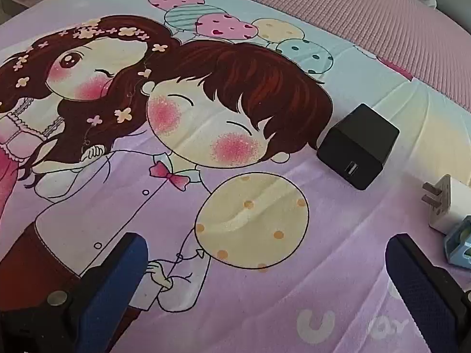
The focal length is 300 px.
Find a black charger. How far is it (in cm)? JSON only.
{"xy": [357, 147], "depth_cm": 17.6}
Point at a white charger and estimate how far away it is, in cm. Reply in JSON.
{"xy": [451, 201], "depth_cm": 17.1}
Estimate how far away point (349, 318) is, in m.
0.137
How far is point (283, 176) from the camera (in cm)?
18.5
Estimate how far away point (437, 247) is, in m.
0.174
